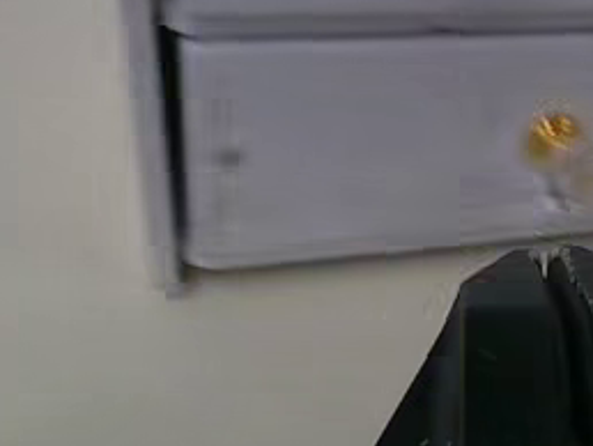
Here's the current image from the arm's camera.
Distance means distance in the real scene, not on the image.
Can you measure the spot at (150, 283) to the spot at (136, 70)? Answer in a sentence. A straight line from the spot at (150, 283) to the spot at (136, 70) would be 5.1 cm long.
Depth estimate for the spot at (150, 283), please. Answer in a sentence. By my estimate, the spot at (150, 283) is 20.1 cm from the camera.
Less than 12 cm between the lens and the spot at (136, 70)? nope
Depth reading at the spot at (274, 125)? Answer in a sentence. The distance between the camera and the spot at (274, 125) comes out to 17.3 cm.
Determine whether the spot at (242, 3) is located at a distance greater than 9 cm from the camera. yep
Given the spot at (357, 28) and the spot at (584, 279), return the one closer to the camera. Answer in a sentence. The nearer to the camera, of the spot at (357, 28) and the spot at (584, 279), is the spot at (584, 279).
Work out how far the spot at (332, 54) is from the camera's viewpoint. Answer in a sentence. Measured from the camera, the spot at (332, 54) is 16.5 cm away.
